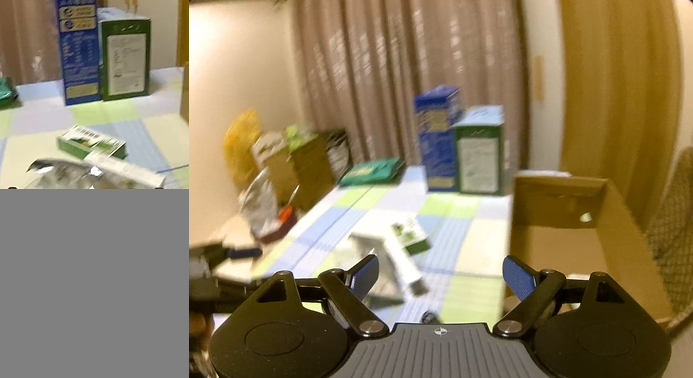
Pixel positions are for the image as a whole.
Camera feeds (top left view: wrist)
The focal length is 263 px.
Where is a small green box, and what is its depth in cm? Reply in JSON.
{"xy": [91, 144], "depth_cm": 45.4}
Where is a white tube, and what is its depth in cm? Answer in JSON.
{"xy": [124, 169], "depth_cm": 38.3}
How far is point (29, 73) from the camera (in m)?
1.569
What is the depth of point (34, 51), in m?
1.504
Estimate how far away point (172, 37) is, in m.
0.840
